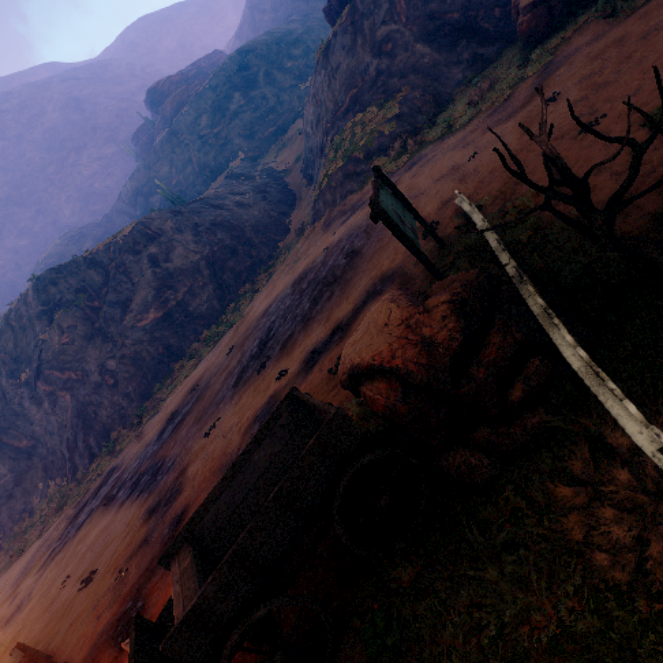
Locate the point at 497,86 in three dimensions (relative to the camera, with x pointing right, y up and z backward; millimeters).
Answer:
(6269, 9237, -16334)

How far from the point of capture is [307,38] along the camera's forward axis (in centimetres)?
6158

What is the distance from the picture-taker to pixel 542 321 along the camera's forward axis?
4.27 m

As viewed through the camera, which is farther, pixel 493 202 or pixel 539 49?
pixel 539 49

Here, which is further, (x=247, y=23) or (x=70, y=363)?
(x=247, y=23)

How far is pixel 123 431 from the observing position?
92.6 ft

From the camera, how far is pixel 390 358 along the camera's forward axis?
439 cm

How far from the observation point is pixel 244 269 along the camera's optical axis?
32611mm

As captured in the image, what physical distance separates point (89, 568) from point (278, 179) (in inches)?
1499

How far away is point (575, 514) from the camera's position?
3384mm

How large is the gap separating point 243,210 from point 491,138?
91.6ft

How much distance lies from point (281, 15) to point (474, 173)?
7870cm

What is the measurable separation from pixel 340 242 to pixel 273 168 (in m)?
31.9

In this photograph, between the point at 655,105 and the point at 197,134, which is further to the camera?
the point at 197,134

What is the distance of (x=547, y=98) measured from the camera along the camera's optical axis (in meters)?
11.5

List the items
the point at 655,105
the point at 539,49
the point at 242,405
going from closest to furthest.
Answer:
the point at 655,105, the point at 242,405, the point at 539,49

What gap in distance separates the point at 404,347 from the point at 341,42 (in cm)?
3251

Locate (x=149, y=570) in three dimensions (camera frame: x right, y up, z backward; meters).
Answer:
(-4.13, -5.45, -10.05)

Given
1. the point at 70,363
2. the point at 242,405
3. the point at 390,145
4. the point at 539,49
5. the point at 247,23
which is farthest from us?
the point at 247,23

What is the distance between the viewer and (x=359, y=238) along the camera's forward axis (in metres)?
17.2

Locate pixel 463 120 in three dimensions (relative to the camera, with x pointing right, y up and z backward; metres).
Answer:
(5.14, 8.19, -16.87)

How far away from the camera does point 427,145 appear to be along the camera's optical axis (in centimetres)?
1960

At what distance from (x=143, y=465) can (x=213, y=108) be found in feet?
187
